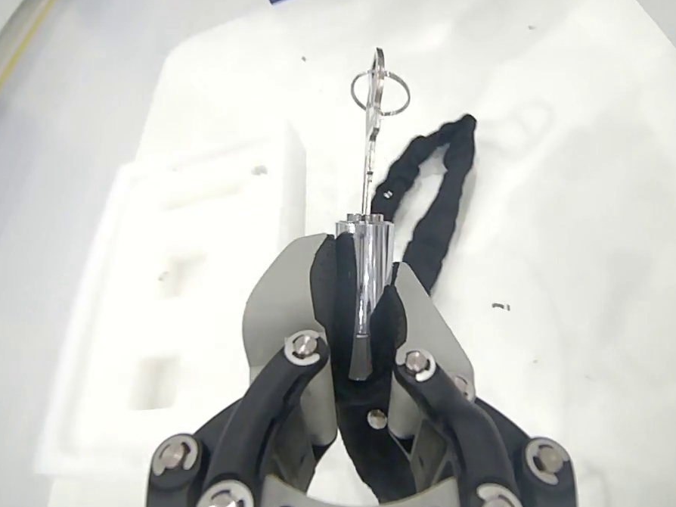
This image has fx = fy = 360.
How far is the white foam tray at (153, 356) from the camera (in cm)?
30.9
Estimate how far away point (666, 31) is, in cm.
104.6
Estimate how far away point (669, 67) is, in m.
0.296
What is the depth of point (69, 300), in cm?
127.1
